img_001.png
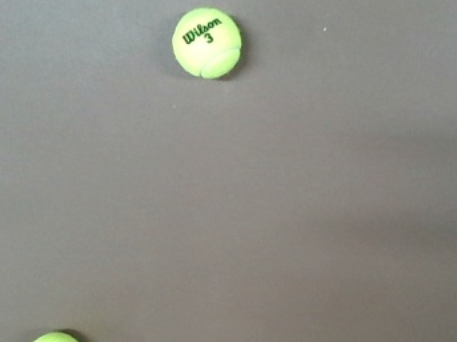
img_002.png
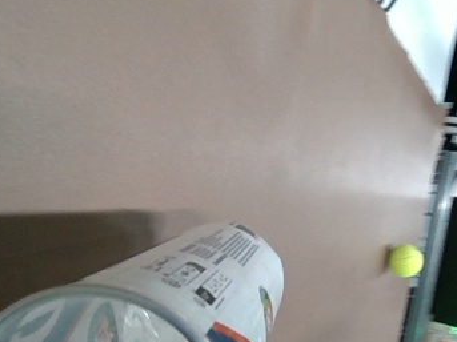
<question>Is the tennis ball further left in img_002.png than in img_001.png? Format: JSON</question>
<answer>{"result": "no"}</answer>
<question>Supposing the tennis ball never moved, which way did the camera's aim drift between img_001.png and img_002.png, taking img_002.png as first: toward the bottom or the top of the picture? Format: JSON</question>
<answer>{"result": "the bottom"}</answer>
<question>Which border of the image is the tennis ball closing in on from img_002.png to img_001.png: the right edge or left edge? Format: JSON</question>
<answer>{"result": "left edge"}</answer>
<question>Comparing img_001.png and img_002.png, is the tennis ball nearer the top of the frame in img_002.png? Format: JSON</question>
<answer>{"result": "no"}</answer>
